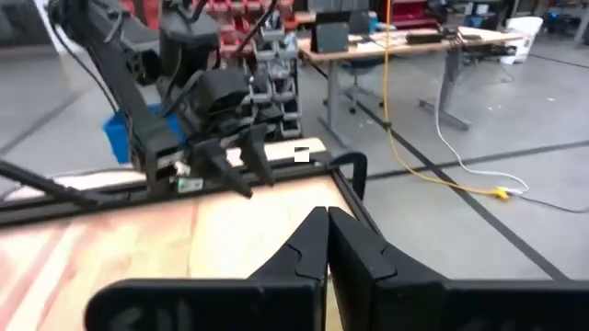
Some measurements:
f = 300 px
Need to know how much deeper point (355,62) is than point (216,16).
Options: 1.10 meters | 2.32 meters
1.10 meters

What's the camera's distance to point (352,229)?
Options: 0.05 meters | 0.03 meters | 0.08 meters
0.08 meters

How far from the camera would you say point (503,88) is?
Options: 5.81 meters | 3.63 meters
3.63 meters

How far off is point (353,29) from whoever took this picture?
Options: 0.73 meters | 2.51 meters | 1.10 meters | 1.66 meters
2.51 meters

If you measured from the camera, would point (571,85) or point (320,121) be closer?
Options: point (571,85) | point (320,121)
point (320,121)

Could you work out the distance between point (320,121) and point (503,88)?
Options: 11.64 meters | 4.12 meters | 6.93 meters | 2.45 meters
2.45 meters

